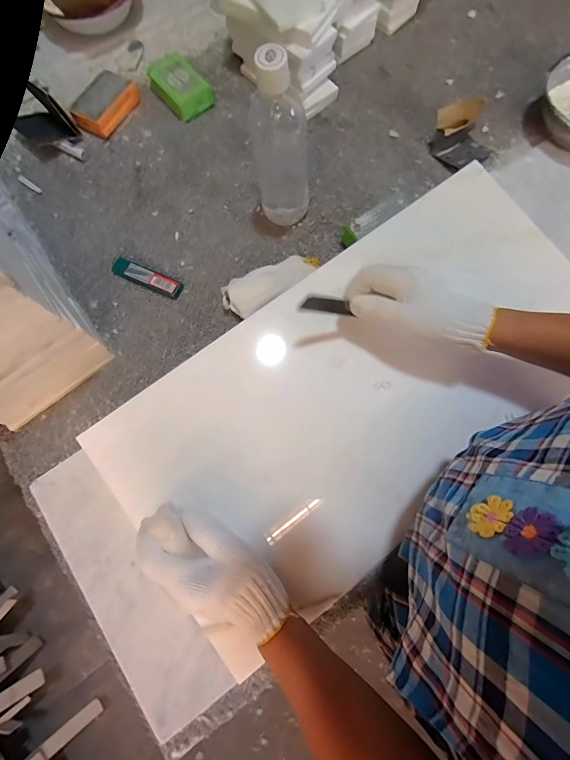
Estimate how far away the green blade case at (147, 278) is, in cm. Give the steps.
Edge pixels: (113, 263), (181, 292)
Actual size ≈ 10.1 cm
Apparent size = √((181 - 113)² + (292 - 263)²) = 74 px
Focal length ≈ 350 px
Depth = focal length × actual size / apparent size = 350 × 10.1 / 74 = 47.8 cm
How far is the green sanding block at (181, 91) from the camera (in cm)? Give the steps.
Edge pixels: (156, 60), (204, 112)
Actual size ≈ 11.1 cm
Apparent size = √((204 - 156)² + (112 - 60)²) = 71 px
Depth = focal length × actual size / apparent size = 350 × 11.1 / 71 = 54.7 cm
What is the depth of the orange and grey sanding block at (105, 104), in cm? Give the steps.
Edge pixels: (128, 79), (82, 130)
Actual size ≈ 10.6 cm
Apparent size = √((128 - 82)² + (130 - 79)²) = 69 px
Depth = focal length × actual size / apparent size = 350 × 10.6 / 69 = 53.8 cm
